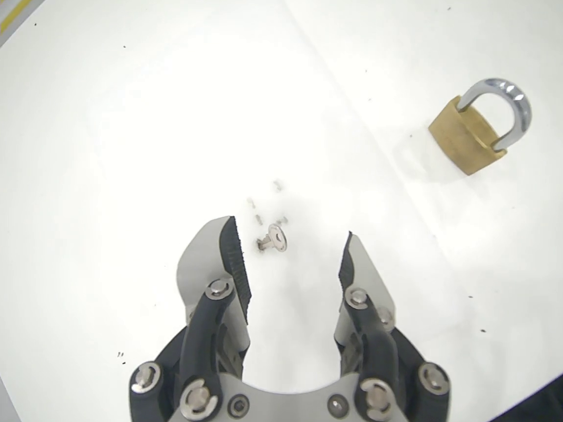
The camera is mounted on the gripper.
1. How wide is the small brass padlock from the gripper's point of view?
4.0 cm
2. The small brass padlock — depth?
13.8 cm
